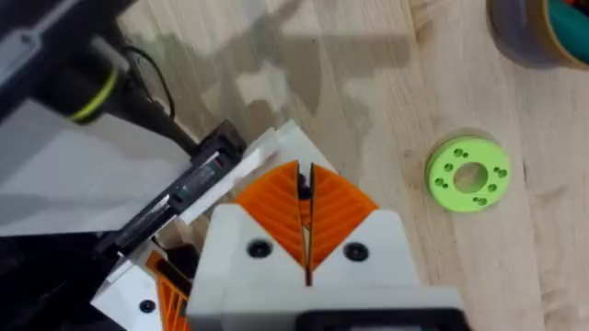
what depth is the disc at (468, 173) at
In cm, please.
39.0 cm
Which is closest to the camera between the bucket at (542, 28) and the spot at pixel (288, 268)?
The spot at pixel (288, 268)
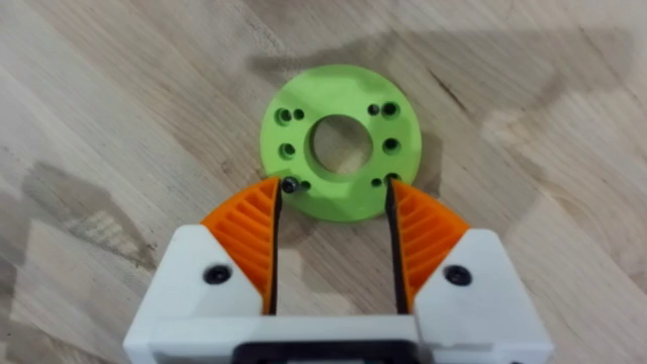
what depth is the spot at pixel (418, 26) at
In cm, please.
19.9 cm
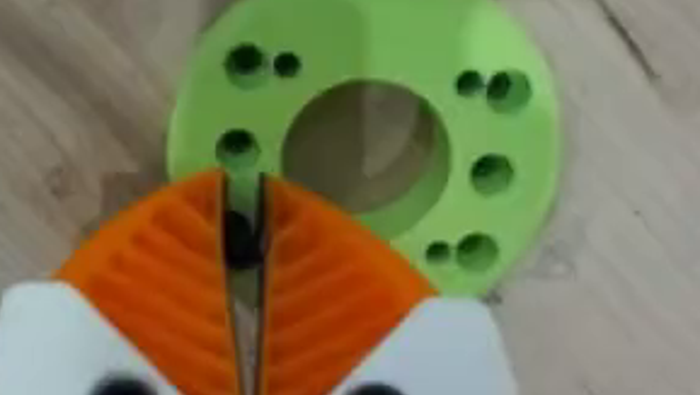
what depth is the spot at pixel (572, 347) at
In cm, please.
24.6 cm
